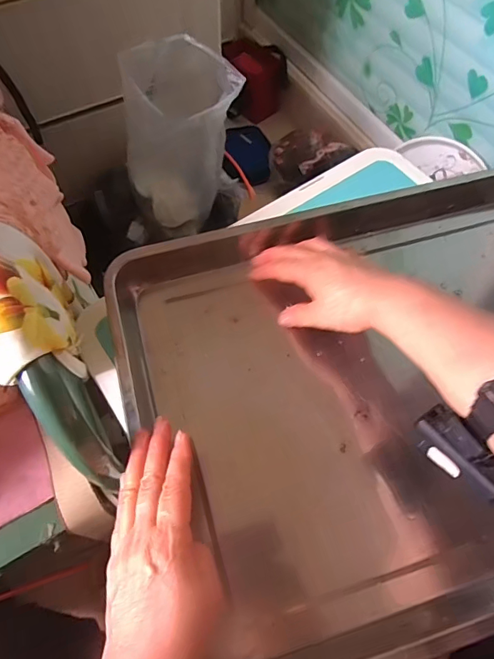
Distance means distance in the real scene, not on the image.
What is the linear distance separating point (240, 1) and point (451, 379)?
1303 millimetres

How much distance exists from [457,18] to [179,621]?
0.924 meters

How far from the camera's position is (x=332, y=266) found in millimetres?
385

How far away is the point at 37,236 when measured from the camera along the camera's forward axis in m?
0.371

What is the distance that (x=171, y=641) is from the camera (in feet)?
0.868

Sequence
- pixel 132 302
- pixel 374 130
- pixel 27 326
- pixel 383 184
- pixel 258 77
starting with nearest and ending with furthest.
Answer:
1. pixel 27 326
2. pixel 132 302
3. pixel 383 184
4. pixel 374 130
5. pixel 258 77

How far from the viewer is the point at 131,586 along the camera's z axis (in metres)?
0.288

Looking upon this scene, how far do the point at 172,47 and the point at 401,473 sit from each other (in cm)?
73.9

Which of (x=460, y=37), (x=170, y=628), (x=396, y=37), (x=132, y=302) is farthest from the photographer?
(x=396, y=37)

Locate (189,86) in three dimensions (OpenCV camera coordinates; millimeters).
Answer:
(-105, -447, 791)

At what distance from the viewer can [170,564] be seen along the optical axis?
11.14 inches

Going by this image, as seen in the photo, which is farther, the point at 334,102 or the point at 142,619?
the point at 334,102

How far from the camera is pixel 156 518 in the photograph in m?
0.306

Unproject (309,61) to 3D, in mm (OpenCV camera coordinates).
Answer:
(160, -682, 1094)

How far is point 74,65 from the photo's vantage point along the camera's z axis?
768 millimetres

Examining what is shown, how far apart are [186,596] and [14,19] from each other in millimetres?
846

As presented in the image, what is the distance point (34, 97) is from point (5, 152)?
468mm

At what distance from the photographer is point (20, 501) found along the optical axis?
0.418 meters

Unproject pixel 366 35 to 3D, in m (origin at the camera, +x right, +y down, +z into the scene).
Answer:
(0.250, -0.617, 0.903)

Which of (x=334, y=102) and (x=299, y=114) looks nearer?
(x=334, y=102)

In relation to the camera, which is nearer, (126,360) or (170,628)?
(170,628)

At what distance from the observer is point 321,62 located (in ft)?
3.451

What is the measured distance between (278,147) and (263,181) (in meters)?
0.130
